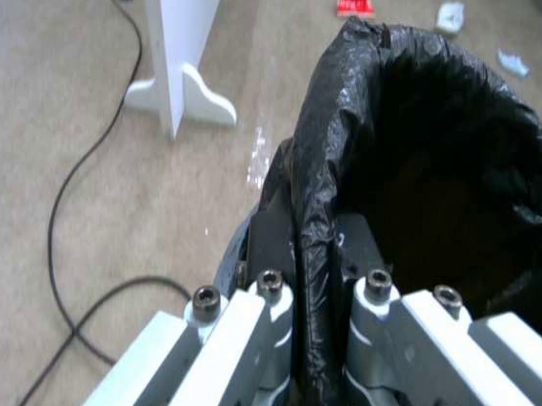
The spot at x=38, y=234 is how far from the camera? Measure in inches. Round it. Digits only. 24
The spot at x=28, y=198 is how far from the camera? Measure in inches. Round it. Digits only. 25
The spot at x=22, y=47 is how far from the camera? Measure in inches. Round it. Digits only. 35
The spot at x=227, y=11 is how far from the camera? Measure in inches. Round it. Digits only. 45
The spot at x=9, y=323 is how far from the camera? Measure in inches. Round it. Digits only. 20
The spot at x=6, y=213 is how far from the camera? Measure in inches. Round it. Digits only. 24
